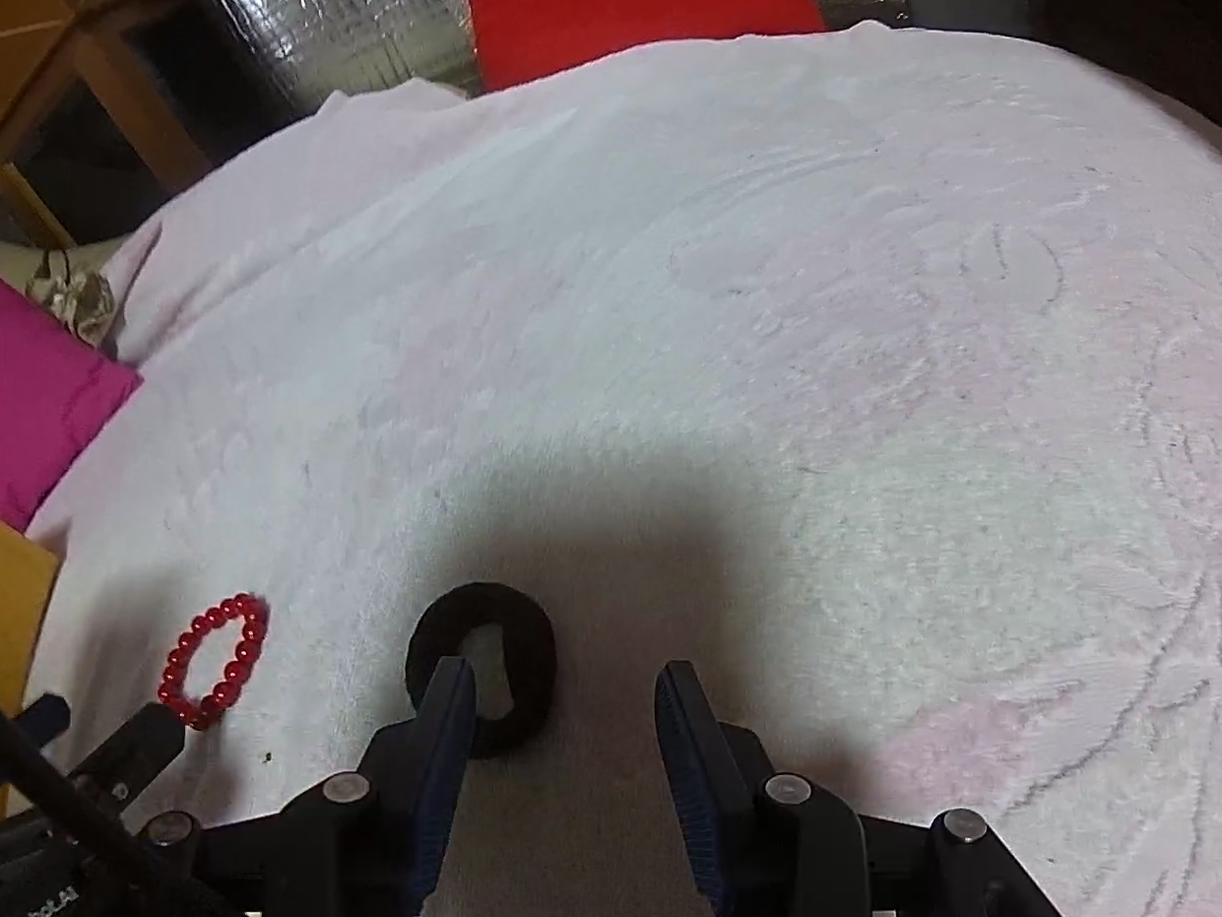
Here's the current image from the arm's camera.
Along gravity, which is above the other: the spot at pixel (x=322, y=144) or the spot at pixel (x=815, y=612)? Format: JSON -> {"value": "spot at pixel (x=322, y=144)"}
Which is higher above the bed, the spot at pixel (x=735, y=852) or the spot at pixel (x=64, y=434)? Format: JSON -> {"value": "spot at pixel (x=735, y=852)"}
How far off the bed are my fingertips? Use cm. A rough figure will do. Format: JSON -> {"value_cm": 2}
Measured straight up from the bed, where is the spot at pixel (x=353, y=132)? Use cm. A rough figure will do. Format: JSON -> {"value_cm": 5}
